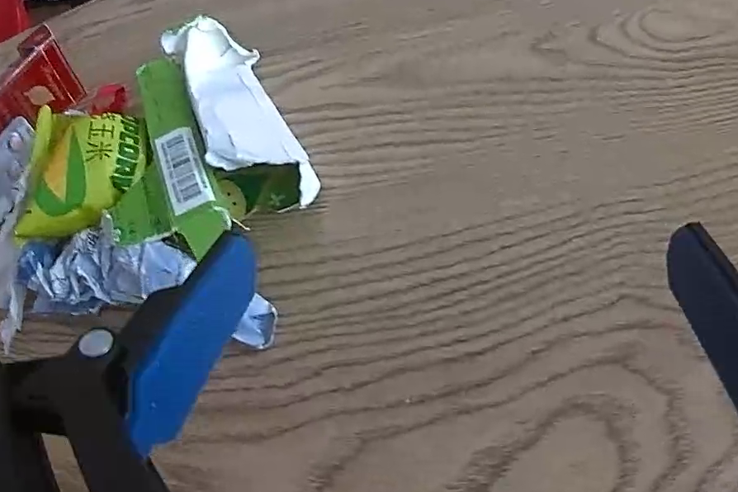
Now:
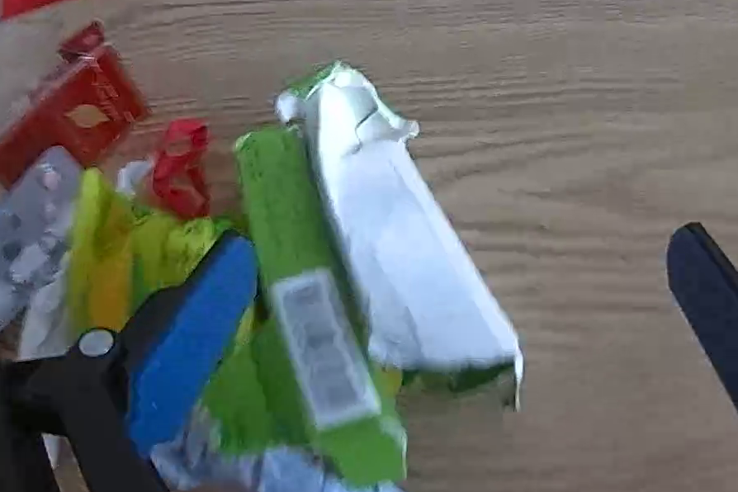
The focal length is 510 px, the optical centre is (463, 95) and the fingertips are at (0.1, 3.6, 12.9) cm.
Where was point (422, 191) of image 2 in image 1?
[255, 85]
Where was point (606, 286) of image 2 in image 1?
[386, 131]
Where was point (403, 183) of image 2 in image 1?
[243, 82]
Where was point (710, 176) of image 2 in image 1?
[474, 55]
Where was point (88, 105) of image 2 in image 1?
[40, 86]
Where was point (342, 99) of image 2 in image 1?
[206, 38]
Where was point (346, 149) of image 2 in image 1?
[209, 70]
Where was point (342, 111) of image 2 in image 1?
[205, 45]
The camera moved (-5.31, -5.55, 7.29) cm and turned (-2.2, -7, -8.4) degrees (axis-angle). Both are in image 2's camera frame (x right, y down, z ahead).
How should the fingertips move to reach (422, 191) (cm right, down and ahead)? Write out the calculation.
Match in image 1: (255, 85)
Lens distortion: small
Without the rotation = (255, 85) rotated by (2.2, 7, 8.4) degrees = (329, 42)
Parallax in y = 42 - 191 = -149 px
Pixels from centre = 42 - 95 = -53 px
Depth = (focal length × move down - pixels from centre × move ahead) / parallax = (510 × (-5.55) - (-53) × 7.29) / (-149) = (-2830.5 - (-386.37)) / (-149) = -2444.13 / (-149) = 16.4 cm
Right of the camera = (x - centre x) × depth / focal length = (422 - 463) × 16.4 / 510 = -1.3 cm
Down from the camera = (y - centre y) × depth / focal length = (191 - 95) × 16.4 / 510 = 3.1 cm
From the fingertips = (right, down, depth) - fingertips = (-1.3, 3.1, 16.4) - (0.1, 3.6, 12.9) = (-1.4, -0.5, 3.5) cm
Between the fingers? no
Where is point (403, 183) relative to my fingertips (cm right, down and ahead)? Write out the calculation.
Match in image 1: (243, 82)
Lens distortion: large, but it has little effect on this depth
Without the rotation = (243, 82) rotated by (2.2, 7, 8.4) degrees = (318, 37)
Parallax in y = 37 - 183 = -146 px
Pixels from centre = 37 - 95 = -58 px
Depth = (focal length × move down - pixels from centre × move ahead) / parallax = (510 × (-5.55) - (-58) × 7.29) / (-146) = (-2830.5 - (-422.82)) / (-146) = -2407.68 / (-146) = 16.5 cm
Right of the camera = (x - centre x) × depth / focal length = (403 - 463) × 16.5 / 510 = -1.9 cm
Down from the camera = (y - centre y) × depth / focal length = (183 - 95) × 16.5 / 510 = 2.8 cm
From the fingertips = (right, down, depth) - fingertips = (-1.9, 2.8, 16.5) - (0.1, 3.6, 12.9) = (-2.0, -0.8, 3.6) cm
Between the fingers? no
